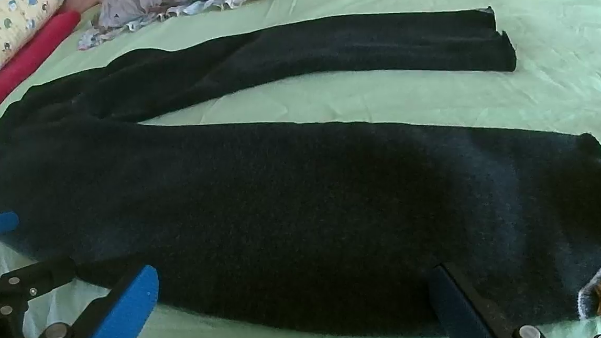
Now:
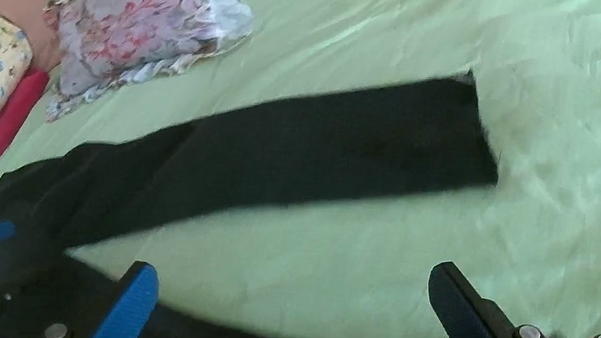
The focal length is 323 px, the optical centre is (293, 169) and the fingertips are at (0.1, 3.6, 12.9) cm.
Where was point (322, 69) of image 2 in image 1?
[367, 8]
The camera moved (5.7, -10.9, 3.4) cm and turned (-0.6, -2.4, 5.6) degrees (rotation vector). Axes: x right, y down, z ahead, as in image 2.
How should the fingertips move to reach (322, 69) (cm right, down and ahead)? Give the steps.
Match in image 1: (367, 8)
Lens distortion: too large to triangulate
Depth by eye ~ 30.5 cm
Right of the camera ~ 2.8 cm
Down from the camera ~ -9.8 cm
From the fingertips = (right, down, depth) - fingertips = (2.8, -9.8, 30.5) - (0.1, 3.6, 12.9) = (2.7, -13.4, 17.6) cm
Is that point where the fingertips would close? no
